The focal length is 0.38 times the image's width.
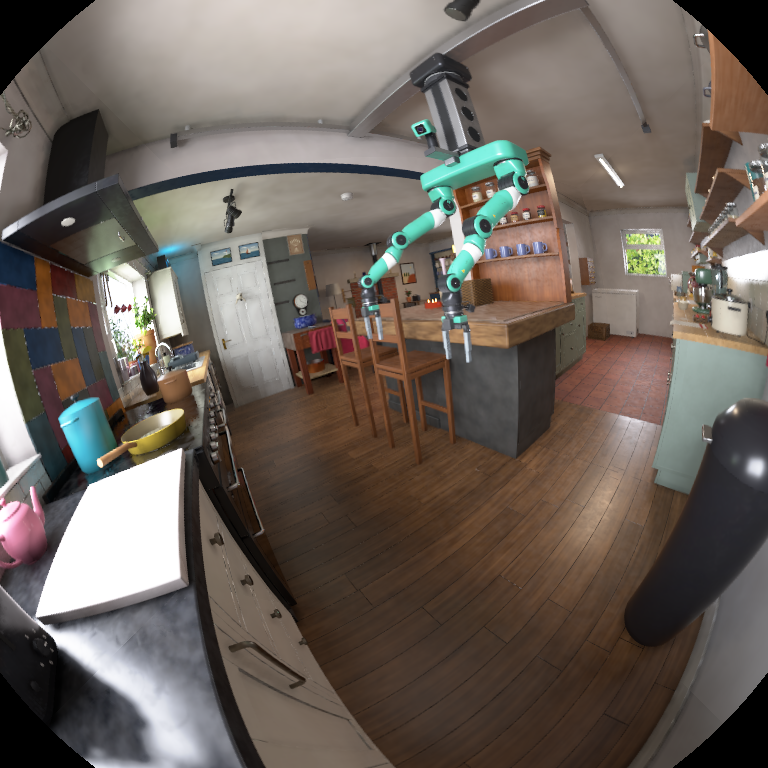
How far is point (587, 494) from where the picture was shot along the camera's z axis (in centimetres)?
127.1

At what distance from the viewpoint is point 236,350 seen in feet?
12.245

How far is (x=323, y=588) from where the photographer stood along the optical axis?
42.73 inches

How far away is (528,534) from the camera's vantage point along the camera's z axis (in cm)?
116.6

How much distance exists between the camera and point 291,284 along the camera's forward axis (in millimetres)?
4022

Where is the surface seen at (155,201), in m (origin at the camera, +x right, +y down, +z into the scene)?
(-1.877, -1.499, 1.508)

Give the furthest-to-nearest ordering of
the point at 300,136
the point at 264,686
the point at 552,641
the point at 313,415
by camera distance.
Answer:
the point at 313,415 > the point at 300,136 > the point at 552,641 > the point at 264,686

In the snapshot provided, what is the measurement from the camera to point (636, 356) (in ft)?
9.808

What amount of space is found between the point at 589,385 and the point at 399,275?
622.9 cm

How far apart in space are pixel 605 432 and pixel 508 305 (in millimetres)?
1237

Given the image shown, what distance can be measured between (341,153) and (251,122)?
64.6 centimetres

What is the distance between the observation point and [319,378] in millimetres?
4562

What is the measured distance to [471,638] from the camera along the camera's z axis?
2.455ft

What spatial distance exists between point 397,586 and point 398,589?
18 millimetres

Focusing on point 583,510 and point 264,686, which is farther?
point 583,510

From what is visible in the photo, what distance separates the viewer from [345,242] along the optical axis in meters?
5.895

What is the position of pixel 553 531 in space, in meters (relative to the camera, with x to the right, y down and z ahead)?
(0.837, 0.728, 1.130)

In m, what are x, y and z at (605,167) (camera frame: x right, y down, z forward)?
(2.329, -2.277, 1.783)

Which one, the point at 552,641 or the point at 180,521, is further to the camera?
the point at 552,641

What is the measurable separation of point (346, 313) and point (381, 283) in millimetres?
5311

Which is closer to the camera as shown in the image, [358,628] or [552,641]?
[552,641]

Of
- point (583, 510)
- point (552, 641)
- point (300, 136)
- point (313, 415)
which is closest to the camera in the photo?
point (552, 641)

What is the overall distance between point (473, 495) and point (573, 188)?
13.795ft
